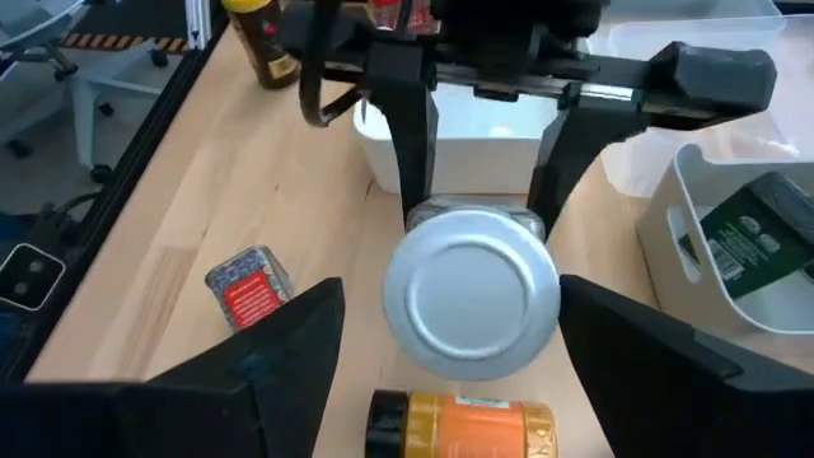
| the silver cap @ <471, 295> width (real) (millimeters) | 43 |
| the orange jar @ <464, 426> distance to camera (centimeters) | 24.0 |
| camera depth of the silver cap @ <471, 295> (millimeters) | 100 |
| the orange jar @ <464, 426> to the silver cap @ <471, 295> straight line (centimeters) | 17.4 |
